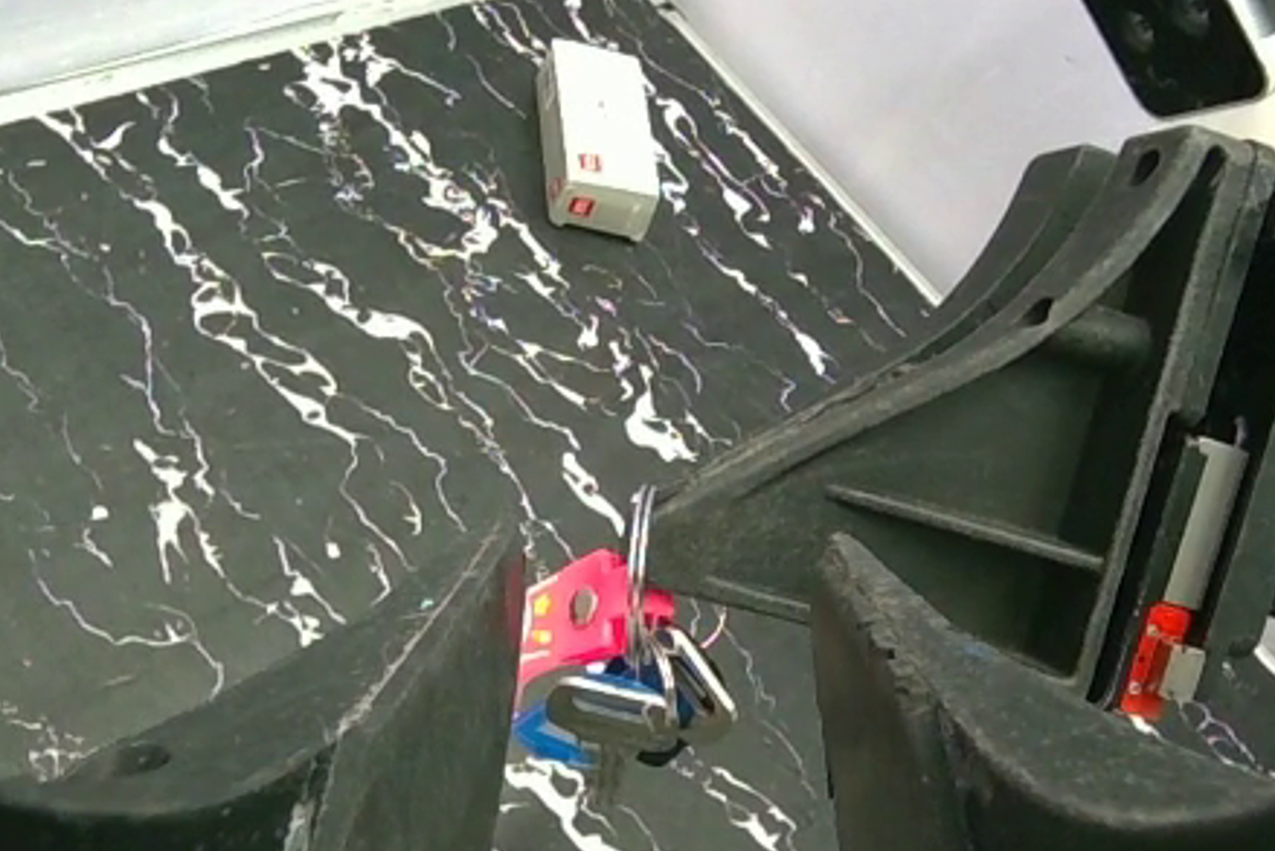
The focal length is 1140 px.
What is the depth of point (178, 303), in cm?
50.9
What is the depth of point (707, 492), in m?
0.20
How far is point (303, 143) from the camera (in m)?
0.59
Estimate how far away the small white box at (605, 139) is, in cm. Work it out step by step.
Actual size ≈ 5.9 cm
Edges: (545, 144), (649, 136)
Size in pixels = sqrt((649 - 545)^2 + (144 - 136)^2) = 104 px
Distance from the camera = focal length * actual size / size in pixels = 1140 * 5.9 / 104 = 64.7 cm
